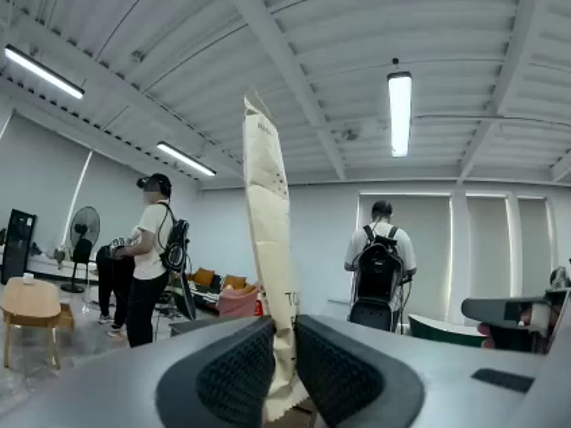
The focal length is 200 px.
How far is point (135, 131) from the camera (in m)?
3.03
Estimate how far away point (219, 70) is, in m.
1.78
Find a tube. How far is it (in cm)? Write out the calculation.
Location: (267, 238)
Endpoints: (254, 257), (290, 254)
Span in pixels = √((290 - 254)² + (257 - 254)²) = 36 px
True span ≈ 2.1 cm
Distance = focal length · true span / span in pixels = 200 · 2.1 / 36 = 11.7 cm
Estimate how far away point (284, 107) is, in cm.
225.6
